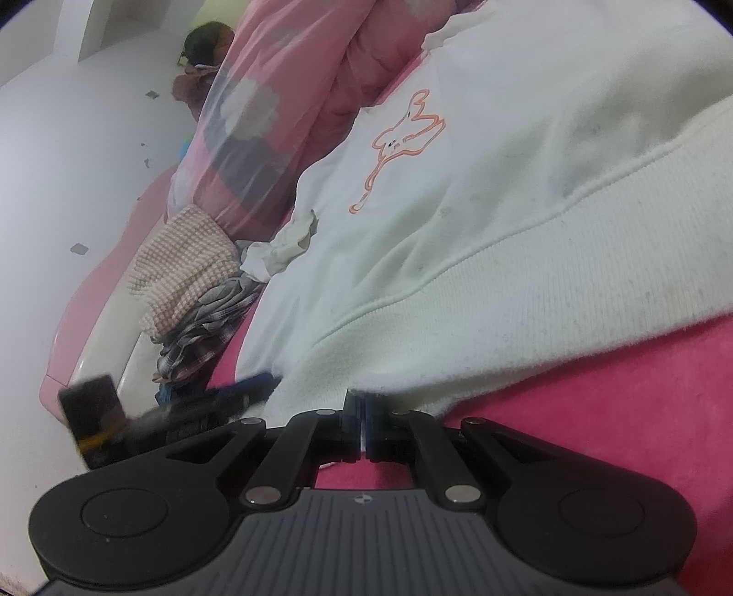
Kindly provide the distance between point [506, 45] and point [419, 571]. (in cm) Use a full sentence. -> Point [506, 45] and point [419, 571] sit about 33.3 centimeters from each other.
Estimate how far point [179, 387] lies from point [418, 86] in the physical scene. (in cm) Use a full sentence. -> From point [418, 86] to point [179, 387] it is 63.3 centimeters.
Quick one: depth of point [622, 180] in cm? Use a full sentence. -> Along the camera's viewing axis, point [622, 180] is 7.9 centimeters out.
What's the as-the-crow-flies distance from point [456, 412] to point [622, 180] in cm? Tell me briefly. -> Straight-line distance, point [456, 412] to point [622, 180]: 9.8 centimeters.
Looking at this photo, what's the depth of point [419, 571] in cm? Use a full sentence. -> In this image, the depth of point [419, 571] is roughly 3.9 centimeters.
